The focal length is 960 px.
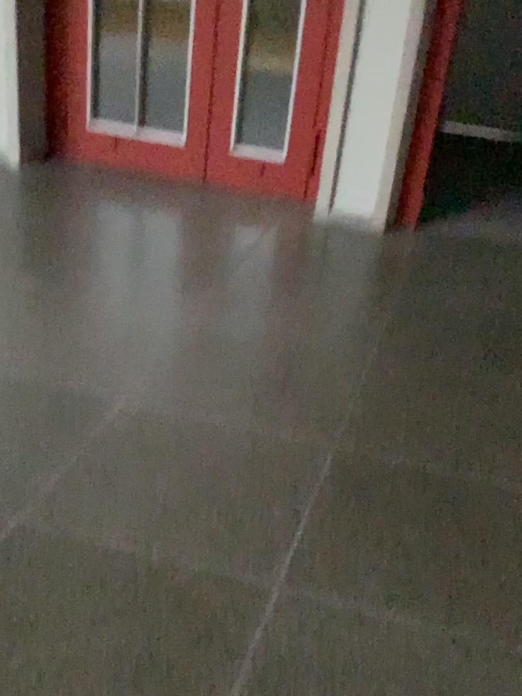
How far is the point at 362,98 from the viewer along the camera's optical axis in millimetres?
4476

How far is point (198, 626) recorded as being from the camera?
2.06 m

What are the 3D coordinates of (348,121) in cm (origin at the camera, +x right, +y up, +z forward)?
(41, 106, 460)

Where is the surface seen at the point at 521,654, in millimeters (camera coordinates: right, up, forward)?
(573, -675, 2092)

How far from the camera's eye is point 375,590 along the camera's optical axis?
223cm

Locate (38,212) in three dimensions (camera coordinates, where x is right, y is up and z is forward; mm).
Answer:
(-999, 606, 4334)

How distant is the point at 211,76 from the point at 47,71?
87 cm

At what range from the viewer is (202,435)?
2.75m

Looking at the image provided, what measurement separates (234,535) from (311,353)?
3.53ft

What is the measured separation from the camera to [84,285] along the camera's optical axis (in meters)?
3.64

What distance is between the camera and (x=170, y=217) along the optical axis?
4490 millimetres

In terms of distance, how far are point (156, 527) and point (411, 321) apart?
5.36 feet

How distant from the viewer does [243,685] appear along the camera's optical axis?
1911 millimetres

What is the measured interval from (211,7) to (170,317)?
198cm

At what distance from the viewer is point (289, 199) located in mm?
4928

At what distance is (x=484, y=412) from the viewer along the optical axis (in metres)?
3.08

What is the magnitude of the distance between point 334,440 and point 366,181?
6.77 ft
